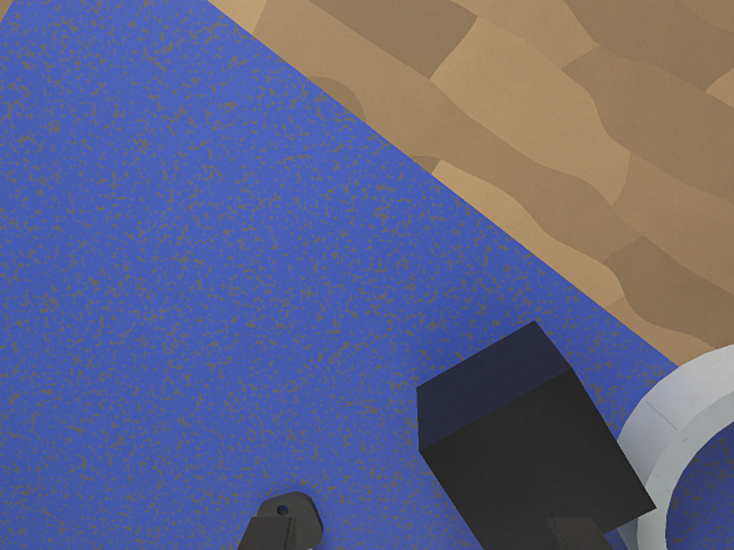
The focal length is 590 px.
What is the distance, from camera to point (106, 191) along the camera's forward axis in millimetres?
182

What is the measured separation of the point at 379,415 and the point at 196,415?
0.195 feet

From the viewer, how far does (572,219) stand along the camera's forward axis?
6.86 inches

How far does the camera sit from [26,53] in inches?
6.90

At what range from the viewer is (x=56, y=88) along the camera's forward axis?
17.7cm

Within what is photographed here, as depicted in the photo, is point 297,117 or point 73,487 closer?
point 297,117

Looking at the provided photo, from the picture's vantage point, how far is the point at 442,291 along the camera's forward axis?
180 millimetres

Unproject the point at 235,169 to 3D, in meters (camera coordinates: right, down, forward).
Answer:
(-0.039, -0.032, 0.178)

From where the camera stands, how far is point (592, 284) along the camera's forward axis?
0.177m

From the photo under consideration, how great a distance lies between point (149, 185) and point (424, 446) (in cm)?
11.1

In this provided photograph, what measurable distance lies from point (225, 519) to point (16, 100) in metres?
0.148

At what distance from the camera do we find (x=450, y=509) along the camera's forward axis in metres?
0.194

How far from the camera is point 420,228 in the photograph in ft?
0.582

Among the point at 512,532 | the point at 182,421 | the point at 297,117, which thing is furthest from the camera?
the point at 182,421

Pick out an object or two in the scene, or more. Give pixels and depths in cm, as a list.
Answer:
- cube (523, 445): 14.4 cm

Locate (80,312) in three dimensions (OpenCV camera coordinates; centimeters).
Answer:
(-9.1, 1.2, 19.0)

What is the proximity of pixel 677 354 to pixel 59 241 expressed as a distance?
0.633 ft

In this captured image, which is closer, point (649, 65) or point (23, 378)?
point (649, 65)
